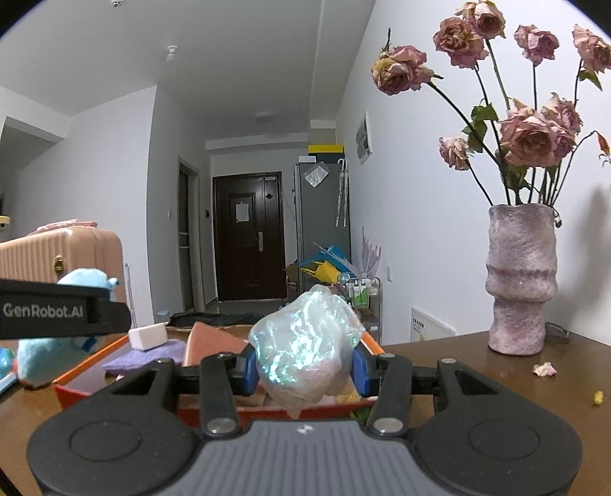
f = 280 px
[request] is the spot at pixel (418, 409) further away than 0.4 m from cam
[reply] Nope
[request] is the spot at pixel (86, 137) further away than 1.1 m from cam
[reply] Yep
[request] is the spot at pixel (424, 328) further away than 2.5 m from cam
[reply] Nope
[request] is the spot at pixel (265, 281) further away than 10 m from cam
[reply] Nope
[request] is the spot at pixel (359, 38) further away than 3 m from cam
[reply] Nope
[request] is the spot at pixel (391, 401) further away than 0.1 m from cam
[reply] Nope
